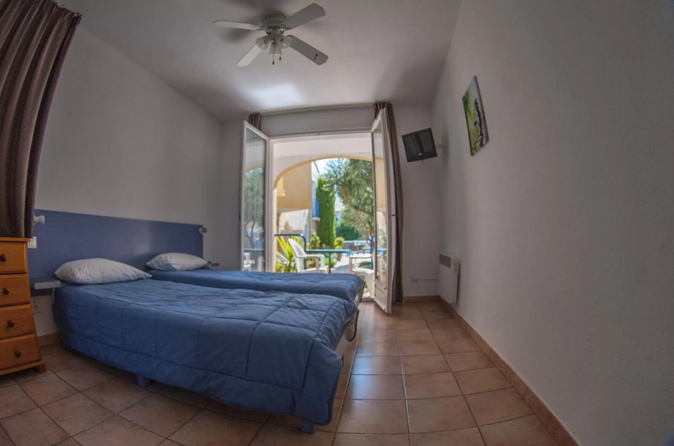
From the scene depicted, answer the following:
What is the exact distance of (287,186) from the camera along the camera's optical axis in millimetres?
9773

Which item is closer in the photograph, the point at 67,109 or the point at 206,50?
the point at 67,109

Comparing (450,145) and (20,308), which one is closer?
(20,308)

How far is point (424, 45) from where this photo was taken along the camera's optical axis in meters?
2.69

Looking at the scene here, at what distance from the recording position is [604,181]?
3.12ft

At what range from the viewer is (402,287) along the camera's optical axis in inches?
143

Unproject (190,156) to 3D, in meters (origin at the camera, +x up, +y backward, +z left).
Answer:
(0.90, -3.71, 1.99)

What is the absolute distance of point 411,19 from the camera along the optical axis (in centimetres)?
236

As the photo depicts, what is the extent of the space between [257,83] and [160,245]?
2236mm

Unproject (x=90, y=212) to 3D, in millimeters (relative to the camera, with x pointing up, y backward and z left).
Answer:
(95, -2484, 2233)

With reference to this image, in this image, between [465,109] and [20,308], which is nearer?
[20,308]

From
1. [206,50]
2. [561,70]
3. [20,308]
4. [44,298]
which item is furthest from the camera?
[206,50]

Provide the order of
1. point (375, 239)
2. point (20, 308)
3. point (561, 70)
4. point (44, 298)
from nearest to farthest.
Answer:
1. point (561, 70)
2. point (20, 308)
3. point (44, 298)
4. point (375, 239)

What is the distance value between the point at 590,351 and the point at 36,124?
11.3 ft

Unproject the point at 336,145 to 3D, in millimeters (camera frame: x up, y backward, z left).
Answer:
(1601, -5691, 7)

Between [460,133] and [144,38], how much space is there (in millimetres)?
3135

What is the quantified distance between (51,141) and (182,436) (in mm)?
2499

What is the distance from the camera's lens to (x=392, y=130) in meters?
3.77

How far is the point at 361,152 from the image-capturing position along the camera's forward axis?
5.84m

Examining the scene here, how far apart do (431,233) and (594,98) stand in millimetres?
2852

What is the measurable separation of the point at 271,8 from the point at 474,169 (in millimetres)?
2139

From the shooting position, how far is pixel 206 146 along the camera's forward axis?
13.3 ft

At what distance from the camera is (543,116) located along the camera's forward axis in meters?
1.32
